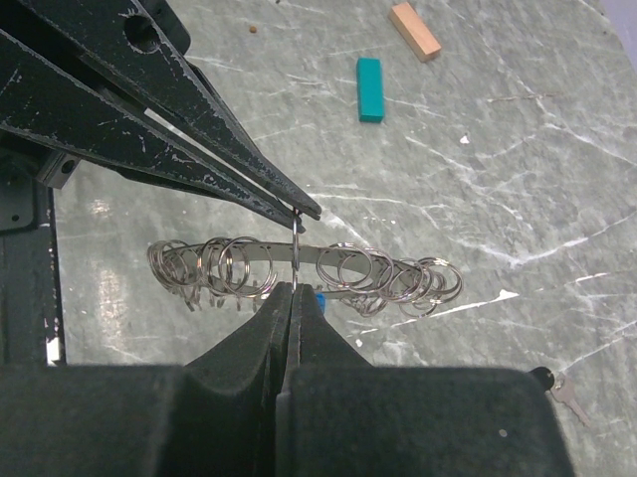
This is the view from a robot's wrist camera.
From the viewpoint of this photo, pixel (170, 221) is 16.3 inches away.
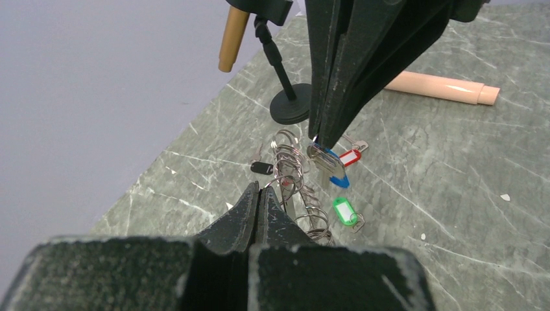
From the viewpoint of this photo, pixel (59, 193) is 21.6 inches away.
